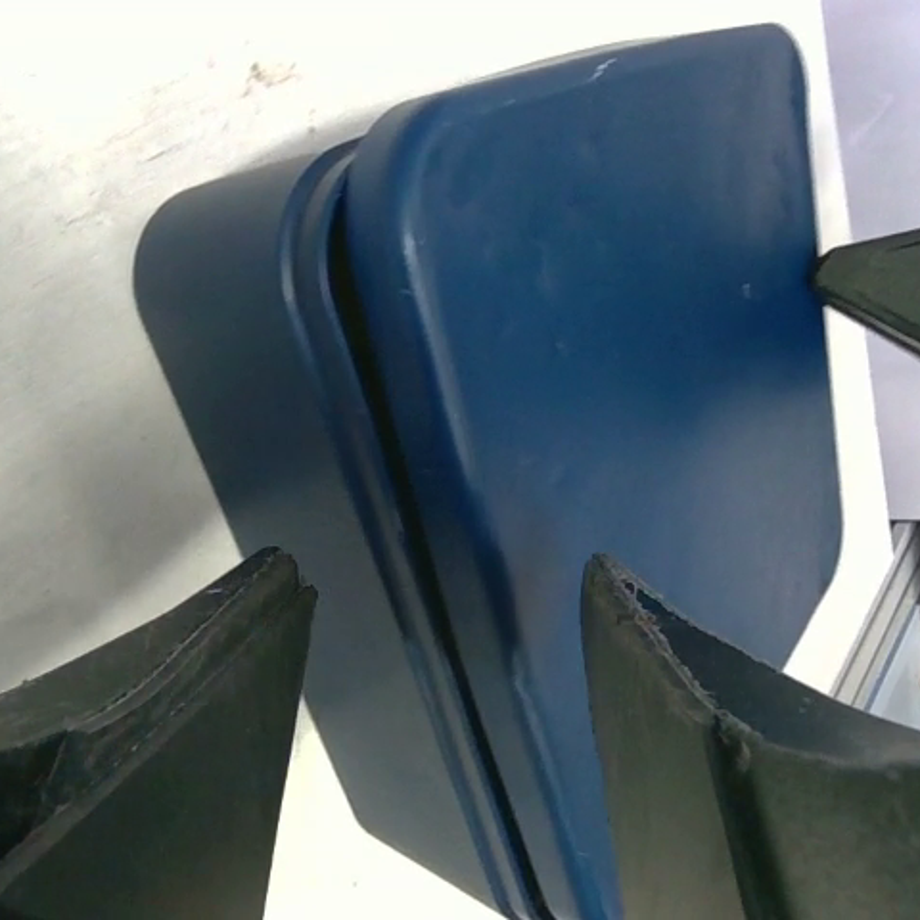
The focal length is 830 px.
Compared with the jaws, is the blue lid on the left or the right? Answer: right
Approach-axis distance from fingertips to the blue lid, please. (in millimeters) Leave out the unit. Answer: 59
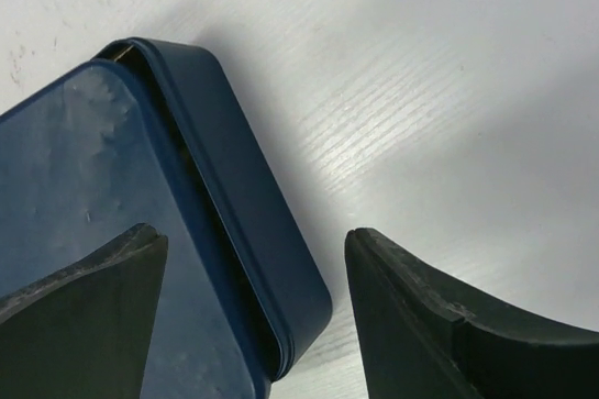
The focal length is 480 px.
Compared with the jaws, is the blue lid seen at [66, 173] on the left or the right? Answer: left
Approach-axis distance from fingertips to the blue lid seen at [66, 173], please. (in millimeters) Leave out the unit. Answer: 66
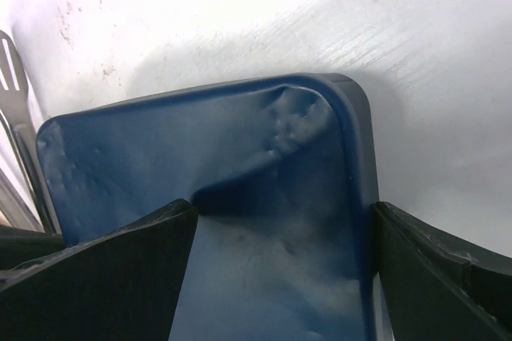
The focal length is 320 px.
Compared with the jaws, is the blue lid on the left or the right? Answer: left
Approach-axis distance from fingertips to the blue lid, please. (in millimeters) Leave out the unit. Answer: 7
